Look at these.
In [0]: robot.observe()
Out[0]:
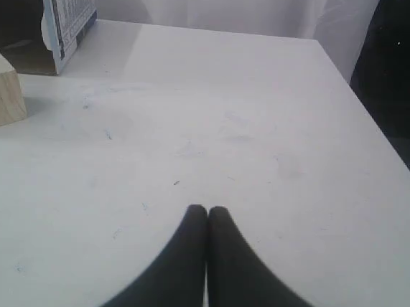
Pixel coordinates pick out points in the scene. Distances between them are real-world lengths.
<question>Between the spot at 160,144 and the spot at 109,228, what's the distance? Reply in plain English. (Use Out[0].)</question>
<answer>A string stretched from the spot at 160,144 to the spot at 109,228 would measure 11.7 centimeters.</answer>
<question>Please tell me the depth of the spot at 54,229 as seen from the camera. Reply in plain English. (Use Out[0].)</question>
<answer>The z-distance from the camera to the spot at 54,229 is 29.7 centimeters.</answer>
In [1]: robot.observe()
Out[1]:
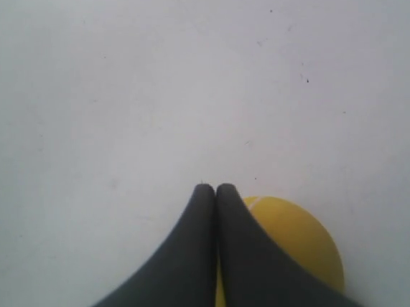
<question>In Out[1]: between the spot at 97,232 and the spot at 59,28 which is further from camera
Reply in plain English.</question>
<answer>Of the spot at 97,232 and the spot at 59,28, the camera is farther from the spot at 59,28.</answer>
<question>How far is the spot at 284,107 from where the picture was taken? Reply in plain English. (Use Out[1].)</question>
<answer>The distance between the camera and the spot at 284,107 comes out to 19.9 centimeters.</answer>
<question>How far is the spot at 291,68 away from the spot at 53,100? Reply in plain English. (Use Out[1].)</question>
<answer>In the real scene, the spot at 291,68 and the spot at 53,100 are separated by 15.2 centimeters, point to point.</answer>
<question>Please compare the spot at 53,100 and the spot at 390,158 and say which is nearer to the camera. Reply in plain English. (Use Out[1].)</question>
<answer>When the spot at 53,100 and the spot at 390,158 are compared by distance to the camera, the closer is the spot at 390,158.</answer>
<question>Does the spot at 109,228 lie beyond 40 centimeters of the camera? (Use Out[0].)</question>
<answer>no</answer>
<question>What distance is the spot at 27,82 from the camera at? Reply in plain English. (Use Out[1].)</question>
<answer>The camera sees the spot at 27,82 at a depth of 24.1 centimeters.</answer>
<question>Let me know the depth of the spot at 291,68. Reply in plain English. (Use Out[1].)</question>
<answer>The depth at the spot at 291,68 is 20.6 centimeters.</answer>
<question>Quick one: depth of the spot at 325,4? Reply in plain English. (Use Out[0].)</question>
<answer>The spot at 325,4 has a depth from the camera of 69.3 centimeters.</answer>
